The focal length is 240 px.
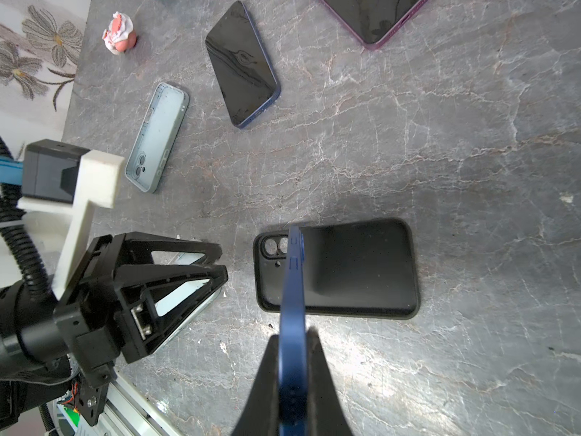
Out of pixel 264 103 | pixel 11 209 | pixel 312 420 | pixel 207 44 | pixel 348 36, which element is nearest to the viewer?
pixel 312 420

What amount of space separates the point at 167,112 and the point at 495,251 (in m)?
0.419

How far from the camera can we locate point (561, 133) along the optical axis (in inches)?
6.20

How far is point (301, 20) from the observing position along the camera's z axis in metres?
0.265

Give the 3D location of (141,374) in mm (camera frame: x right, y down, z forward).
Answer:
(-206, 202, 349)

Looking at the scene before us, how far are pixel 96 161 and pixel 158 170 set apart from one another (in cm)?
22.0

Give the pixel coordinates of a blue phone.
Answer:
(293, 282)

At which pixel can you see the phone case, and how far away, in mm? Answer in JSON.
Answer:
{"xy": [357, 267], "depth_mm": 215}

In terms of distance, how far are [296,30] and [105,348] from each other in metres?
0.321

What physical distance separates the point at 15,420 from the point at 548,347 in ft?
1.944

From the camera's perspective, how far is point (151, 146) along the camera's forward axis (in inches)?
15.00

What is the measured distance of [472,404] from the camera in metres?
0.171

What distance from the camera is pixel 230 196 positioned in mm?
295

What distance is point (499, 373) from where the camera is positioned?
0.165 meters

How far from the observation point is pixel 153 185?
36.3 centimetres

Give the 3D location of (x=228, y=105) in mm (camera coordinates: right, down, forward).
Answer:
(-75, -129, 298)

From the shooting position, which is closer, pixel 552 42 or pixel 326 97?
pixel 552 42

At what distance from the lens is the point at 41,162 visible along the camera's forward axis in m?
0.144

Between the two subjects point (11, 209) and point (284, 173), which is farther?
point (284, 173)
